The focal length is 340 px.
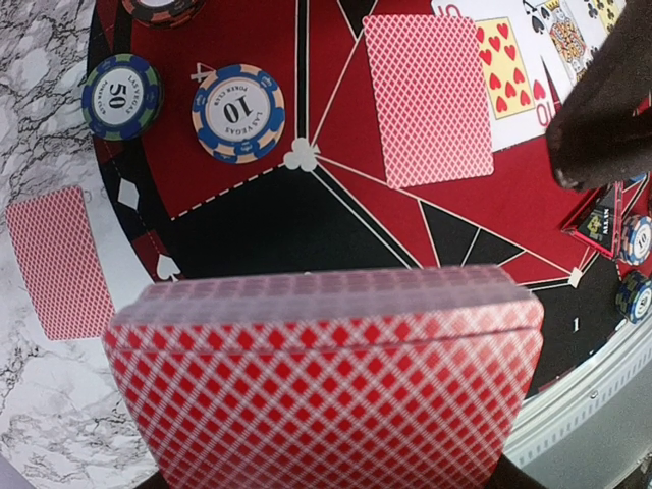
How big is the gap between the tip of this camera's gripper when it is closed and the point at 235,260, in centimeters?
10.1

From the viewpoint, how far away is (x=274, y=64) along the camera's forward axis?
14.1 cm

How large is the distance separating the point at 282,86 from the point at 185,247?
0.09m

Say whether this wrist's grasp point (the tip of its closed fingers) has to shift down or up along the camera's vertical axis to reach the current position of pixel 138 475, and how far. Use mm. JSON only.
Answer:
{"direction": "down", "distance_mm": 130}

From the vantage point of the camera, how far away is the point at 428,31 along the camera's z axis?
0.476ft

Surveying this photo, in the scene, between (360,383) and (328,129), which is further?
(328,129)

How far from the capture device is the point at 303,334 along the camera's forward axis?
1.58 inches

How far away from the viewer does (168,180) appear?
0.493 feet

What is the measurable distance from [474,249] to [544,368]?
138 mm

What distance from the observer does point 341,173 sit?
0.16m

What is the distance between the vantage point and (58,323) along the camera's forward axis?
0.535 ft

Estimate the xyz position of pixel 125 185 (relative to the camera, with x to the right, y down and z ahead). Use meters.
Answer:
(-0.102, -0.032, 0.147)

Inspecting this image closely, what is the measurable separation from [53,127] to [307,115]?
0.14m

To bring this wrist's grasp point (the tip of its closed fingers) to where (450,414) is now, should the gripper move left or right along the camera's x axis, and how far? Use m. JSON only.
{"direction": "right", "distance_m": 0.017}

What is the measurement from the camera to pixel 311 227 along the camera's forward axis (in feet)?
0.55

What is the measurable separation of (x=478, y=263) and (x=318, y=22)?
155 mm

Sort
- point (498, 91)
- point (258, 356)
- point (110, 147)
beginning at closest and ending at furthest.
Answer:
point (258, 356)
point (110, 147)
point (498, 91)

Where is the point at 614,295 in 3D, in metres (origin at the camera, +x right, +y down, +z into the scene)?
(0.239, 0.038, 0.222)

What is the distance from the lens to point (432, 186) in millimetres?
171

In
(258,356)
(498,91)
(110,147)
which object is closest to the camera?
(258,356)

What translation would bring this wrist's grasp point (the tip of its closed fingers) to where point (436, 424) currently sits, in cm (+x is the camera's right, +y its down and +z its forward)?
(1.5, -2.7, -4.6)

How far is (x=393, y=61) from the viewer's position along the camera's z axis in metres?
0.15

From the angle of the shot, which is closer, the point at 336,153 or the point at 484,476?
the point at 484,476

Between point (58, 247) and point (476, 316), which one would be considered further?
point (58, 247)

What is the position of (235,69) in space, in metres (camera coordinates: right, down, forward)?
(-0.041, -0.077, 0.128)

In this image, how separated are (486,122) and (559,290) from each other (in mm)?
133
